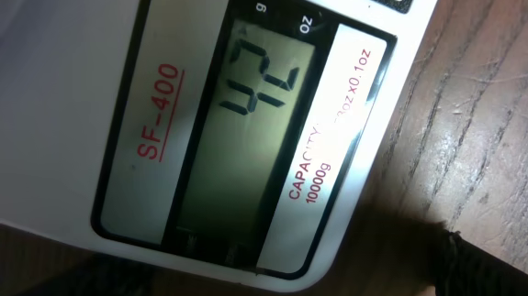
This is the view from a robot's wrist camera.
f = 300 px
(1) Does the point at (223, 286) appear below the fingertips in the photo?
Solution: yes
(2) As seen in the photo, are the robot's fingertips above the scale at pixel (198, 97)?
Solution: no
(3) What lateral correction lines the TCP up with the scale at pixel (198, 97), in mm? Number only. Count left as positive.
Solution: +22
